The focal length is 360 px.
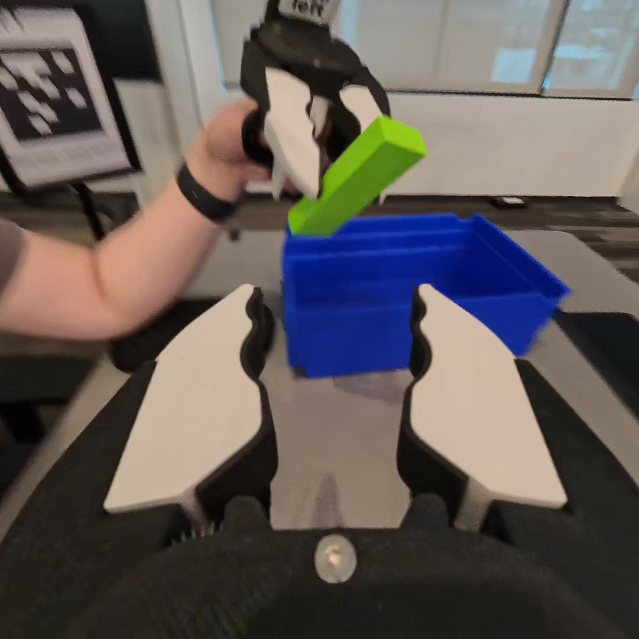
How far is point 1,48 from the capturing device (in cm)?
62.3

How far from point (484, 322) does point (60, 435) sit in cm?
43.3

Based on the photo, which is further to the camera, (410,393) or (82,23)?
(82,23)

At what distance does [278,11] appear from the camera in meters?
0.24

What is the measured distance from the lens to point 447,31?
2290mm

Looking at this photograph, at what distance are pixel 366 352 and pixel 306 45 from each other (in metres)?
0.27

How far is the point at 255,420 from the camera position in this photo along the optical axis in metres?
0.08

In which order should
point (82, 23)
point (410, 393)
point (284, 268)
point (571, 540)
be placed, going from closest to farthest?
point (571, 540)
point (410, 393)
point (284, 268)
point (82, 23)

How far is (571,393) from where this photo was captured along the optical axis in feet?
1.24

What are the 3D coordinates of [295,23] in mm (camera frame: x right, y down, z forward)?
(-16, -209, 248)

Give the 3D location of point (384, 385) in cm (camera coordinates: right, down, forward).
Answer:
(7.4, 7.2, 39.5)

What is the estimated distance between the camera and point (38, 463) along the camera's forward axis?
13.39 inches

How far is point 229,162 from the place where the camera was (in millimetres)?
325

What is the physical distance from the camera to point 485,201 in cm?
286.7

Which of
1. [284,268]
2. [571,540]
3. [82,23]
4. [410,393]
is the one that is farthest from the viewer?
[82,23]

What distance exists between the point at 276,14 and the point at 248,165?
0.11 metres

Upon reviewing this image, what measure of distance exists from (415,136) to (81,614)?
7.66 inches

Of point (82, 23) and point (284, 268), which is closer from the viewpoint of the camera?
point (284, 268)

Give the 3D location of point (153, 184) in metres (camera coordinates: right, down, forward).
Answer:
(-1.148, -0.957, 2.577)

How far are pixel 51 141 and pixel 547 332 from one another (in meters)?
0.94

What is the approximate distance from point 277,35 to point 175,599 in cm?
29.1

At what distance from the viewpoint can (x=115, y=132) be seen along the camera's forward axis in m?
0.78
